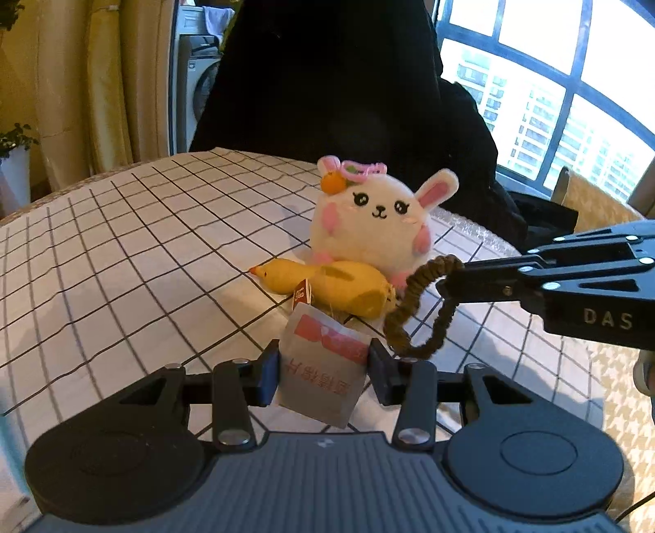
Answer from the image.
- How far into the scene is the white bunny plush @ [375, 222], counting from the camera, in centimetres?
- 23.3 cm
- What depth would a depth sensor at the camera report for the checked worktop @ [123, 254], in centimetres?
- 25.6 cm
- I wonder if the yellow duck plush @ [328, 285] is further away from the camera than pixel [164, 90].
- no
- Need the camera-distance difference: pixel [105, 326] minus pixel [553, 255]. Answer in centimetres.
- 4.8 cm
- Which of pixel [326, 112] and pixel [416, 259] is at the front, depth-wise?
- pixel [416, 259]
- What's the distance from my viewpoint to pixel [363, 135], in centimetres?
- 51.6 cm
